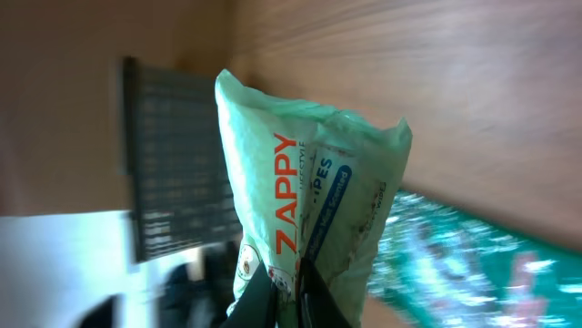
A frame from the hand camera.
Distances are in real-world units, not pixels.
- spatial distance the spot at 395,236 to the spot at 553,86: 18 centimeters
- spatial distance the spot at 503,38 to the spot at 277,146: 22 centimeters
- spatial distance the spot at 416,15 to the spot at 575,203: 20 centimeters
